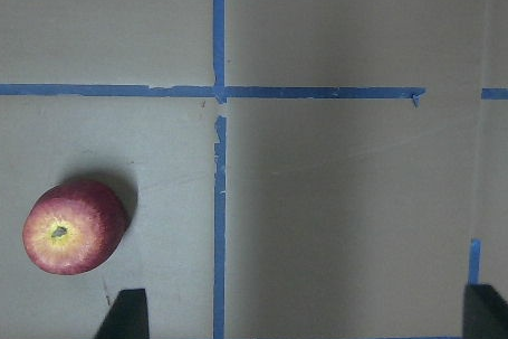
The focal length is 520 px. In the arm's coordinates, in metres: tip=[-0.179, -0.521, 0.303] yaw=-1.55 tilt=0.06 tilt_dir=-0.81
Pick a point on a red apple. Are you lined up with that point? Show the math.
Red apple: pixel (76, 224)
Spot straight below the gripper: (263, 151)
Error right in the picture ≈ -0.152 m
Error up in the picture ≈ -0.047 m
Picture right, in the arm's axes = (cos(yaw), sin(yaw)) = (cos(-1.55), sin(-1.55)) = (0.021, -1.000)
Picture up, in the arm's axes = (-sin(yaw), cos(yaw)) = (1.000, 0.021)
Move = error right * picture right + error up * picture up = -0.152 * (0.021, -1.000) + (-0.047) * (1.000, 0.021) = (-0.050, 0.151) m
Target = tip + move = (-0.179, -0.521) + (-0.050, 0.151) = (-0.229, -0.370) m
Distance to move = sqrt((-0.050)^2 + 0.151^2) = 0.159 m
Lined up (within 0.02 m)? 0.159 >= 0.02, so no
